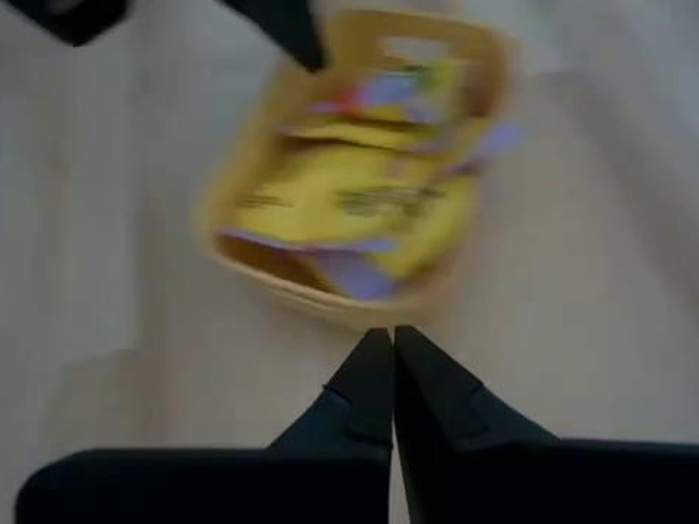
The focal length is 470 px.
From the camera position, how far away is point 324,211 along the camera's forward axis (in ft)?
0.606

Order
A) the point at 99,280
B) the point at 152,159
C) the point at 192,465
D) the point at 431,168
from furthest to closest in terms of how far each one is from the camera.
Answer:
1. the point at 152,159
2. the point at 99,280
3. the point at 431,168
4. the point at 192,465

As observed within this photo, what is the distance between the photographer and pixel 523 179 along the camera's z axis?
0.248 m

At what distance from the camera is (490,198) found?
24.6cm

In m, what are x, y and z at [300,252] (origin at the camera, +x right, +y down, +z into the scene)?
(-0.019, -0.004, 0.180)

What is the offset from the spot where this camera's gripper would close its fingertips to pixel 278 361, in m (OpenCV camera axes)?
(-0.040, 0.027, 0.108)

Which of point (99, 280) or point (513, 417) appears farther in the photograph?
point (99, 280)

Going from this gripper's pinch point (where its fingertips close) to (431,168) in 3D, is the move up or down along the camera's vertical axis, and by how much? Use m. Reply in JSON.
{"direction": "up", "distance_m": 0.057}

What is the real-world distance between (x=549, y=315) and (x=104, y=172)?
0.265 metres

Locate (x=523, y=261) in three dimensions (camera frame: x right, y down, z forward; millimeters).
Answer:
(82, 0, 227)

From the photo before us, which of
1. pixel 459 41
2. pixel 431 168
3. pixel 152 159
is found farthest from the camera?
pixel 152 159

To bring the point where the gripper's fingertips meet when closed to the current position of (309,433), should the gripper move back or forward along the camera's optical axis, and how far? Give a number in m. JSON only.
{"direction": "back", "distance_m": 0.049}

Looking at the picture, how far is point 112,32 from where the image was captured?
0.355 metres

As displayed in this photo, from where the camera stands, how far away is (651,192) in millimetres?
236

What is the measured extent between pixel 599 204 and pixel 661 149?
0.049 m

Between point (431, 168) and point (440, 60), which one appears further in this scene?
point (440, 60)

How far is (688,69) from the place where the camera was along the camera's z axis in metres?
0.270

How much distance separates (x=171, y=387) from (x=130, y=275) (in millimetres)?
70

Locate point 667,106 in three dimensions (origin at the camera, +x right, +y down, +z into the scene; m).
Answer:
(0.172, -0.084, 0.259)

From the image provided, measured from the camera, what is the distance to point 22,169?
0.297 metres

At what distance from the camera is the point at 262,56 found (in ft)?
1.045

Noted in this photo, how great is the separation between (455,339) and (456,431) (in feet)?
0.513

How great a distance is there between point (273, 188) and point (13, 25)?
1.123ft

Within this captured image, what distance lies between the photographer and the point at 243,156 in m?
0.202

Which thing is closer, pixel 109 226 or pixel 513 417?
pixel 513 417

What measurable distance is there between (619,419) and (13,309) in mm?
298

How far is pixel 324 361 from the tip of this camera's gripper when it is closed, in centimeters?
11.1
